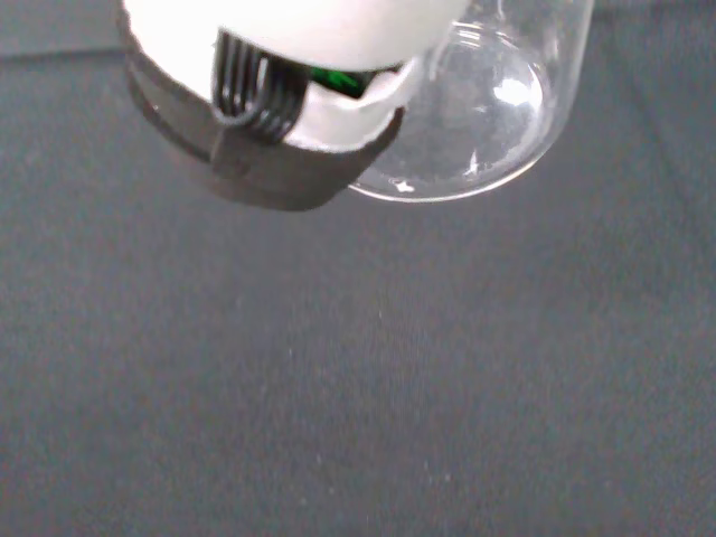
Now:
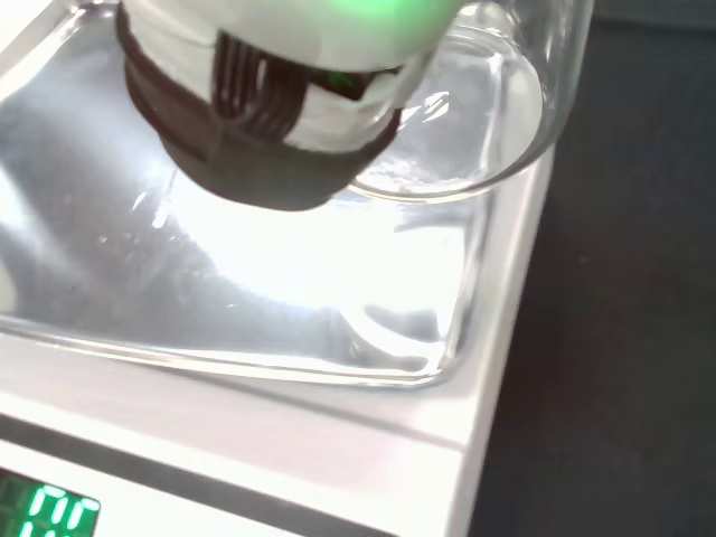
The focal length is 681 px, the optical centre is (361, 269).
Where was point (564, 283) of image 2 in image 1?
out of view
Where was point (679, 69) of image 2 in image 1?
out of view
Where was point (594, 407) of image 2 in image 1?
out of view
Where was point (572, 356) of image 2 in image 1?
out of view
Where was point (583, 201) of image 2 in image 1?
out of view
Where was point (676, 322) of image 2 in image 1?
out of view
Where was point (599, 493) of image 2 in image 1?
out of view
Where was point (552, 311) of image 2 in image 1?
out of view
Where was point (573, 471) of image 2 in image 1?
out of view
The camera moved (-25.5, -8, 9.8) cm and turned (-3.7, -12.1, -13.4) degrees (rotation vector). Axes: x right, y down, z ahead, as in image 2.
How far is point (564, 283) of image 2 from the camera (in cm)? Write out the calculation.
Match in image 1: out of view, so can't triangulate
Depth ≈ 24.7 cm
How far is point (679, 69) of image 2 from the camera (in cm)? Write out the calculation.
Match in image 1: out of view, so can't triangulate
Depth ≈ 32.2 cm
